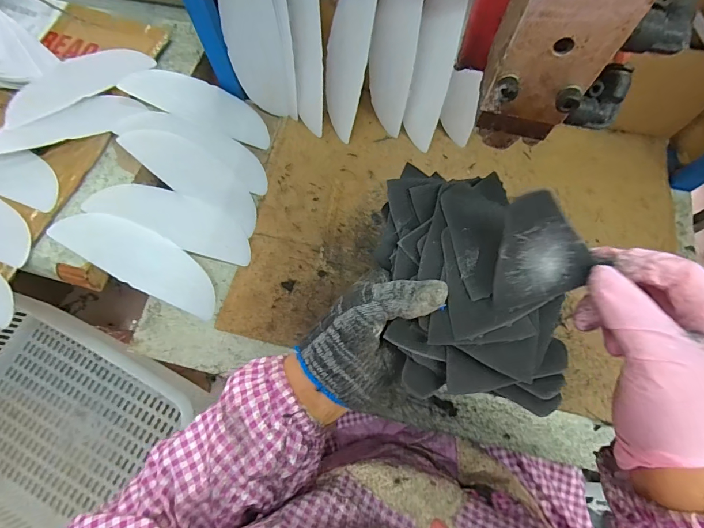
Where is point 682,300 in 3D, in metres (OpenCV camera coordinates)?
(0.180, 0.020, 0.205)

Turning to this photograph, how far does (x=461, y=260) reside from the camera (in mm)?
254

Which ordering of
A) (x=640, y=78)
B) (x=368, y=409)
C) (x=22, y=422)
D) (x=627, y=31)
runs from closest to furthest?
(x=627, y=31), (x=368, y=409), (x=640, y=78), (x=22, y=422)

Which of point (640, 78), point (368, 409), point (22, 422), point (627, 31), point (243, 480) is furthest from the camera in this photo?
point (22, 422)

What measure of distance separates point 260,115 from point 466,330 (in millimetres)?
447

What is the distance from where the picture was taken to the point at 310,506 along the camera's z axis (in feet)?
0.90

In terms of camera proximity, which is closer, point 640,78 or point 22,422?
point 640,78

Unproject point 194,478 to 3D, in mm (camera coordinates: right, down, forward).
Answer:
(-110, 149, 263)

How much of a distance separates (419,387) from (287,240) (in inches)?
11.58

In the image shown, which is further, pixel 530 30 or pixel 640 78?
pixel 640 78

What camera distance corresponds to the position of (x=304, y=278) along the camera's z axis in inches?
18.33

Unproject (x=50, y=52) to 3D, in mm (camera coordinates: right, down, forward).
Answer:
(-422, -297, 530)

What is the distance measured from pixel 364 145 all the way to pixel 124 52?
0.35m

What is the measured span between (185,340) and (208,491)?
24.3 centimetres

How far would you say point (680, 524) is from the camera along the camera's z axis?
0.20m

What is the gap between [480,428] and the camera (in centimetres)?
41.5

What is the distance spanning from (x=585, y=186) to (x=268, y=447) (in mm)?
493

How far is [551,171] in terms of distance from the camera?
0.50 metres

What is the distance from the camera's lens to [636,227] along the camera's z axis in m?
0.48

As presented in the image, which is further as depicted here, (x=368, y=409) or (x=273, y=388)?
(x=368, y=409)

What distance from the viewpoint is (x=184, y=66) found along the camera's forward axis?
527mm

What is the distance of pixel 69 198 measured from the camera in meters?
0.46

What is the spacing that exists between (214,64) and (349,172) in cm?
22.5
